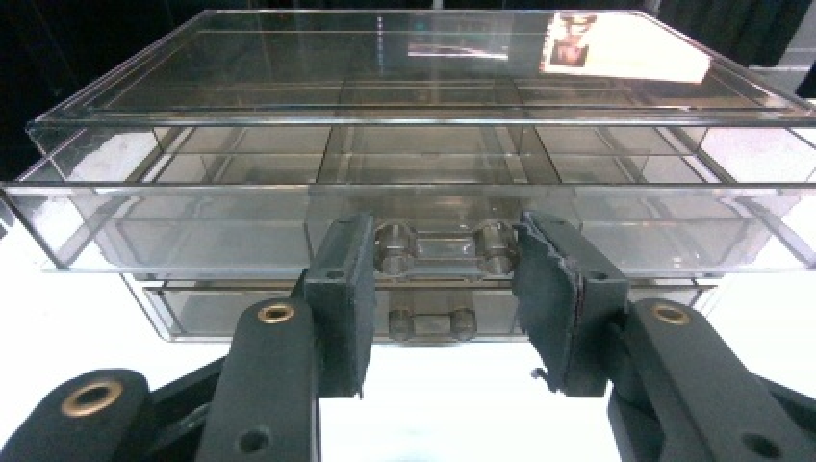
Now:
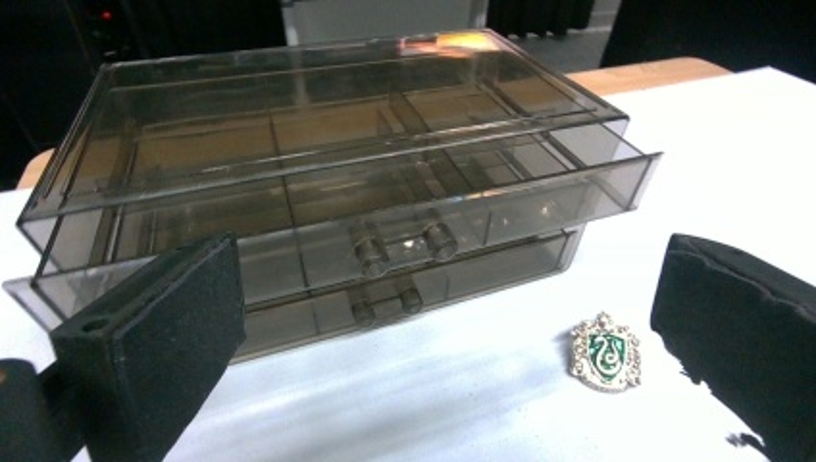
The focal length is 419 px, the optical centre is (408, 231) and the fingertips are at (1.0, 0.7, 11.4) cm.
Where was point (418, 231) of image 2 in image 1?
[470, 228]
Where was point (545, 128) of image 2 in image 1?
[695, 121]
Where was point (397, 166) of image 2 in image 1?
[479, 155]
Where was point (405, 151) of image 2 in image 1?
[482, 120]
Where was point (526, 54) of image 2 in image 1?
[693, 42]
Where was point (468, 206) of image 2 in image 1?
[546, 206]
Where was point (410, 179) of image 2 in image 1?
[492, 173]
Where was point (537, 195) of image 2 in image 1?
[662, 221]
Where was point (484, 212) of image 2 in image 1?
[570, 222]
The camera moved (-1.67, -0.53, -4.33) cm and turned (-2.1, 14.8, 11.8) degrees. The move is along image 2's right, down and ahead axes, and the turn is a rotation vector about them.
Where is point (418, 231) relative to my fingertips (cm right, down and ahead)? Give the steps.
Match in image 1: (470, 228)
Lens distortion: small
Without the rotation = (470, 228) rotated by (2.1, -14.8, -11.8) degrees = (358, 211)
Parallax in x = 358 − 418 = -60 px
Pixels from centre = 358 − 408 = -50 px
Depth = (focal length × move right − pixels from centre × move ahead) ÷ parallax = (419 × (-1.67) − (-50) × (-4.33)) ÷ (-60) = (-699.73 − 216.5) ÷ (-60) = -916.23 ÷ (-60) = 15.3 cm
Right of the camera = (x − centre x) × depth ÷ focal length = (418 − 408) × 15.3 ÷ 419 = 0.4 cm
Down from the camera = (y − centre y) × depth ÷ focal length = (231 − 231) × 15.3 ÷ 419 = 0.0 cm
From the fingertips = (right, down, depth) − fingertips = (0.4, 0.0, 15.3) − (1.0, 0.7, 11.4) = (-0.6, -0.7, 3.9) cm
Is that point where the fingertips would close? no
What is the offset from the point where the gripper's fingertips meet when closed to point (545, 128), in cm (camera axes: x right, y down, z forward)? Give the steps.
Match in image 1: (695, 121)
Lens distortion: small
Without the rotation = (695, 121) rotated by (2.1, -14.8, -11.8) degrees = (535, 78)
Parallax in y = 78 − 128 = -50 px
Pixels from centre = 78 − 231 = -153 px
Depth = (focal length × move down − pixels from centre × move ahead) ÷ parallax = (419 × (-0.53) − (-153) × (-4.33)) ÷ (-50) = (-222.07 − 662.49) ÷ (-50) = -884.56 ÷ (-50) = 17.7 cm
Right of the camera = (x − centre x) × depth ÷ focal length = (545 − 408) × 17.7 ÷ 419 = 5.8 cm
Down from the camera = (y − centre y) × depth ÷ focal length = (128 − 231) × 17.7 ÷ 419 = -4.4 cm
From the fingertips = (right, down, depth) − fingertips = (5.8, -4.4, 17.7) − (1.0, 0.7, 11.4) = (4.8, -5.1, 6.3) cm
Is that point where the fingertips would close? no
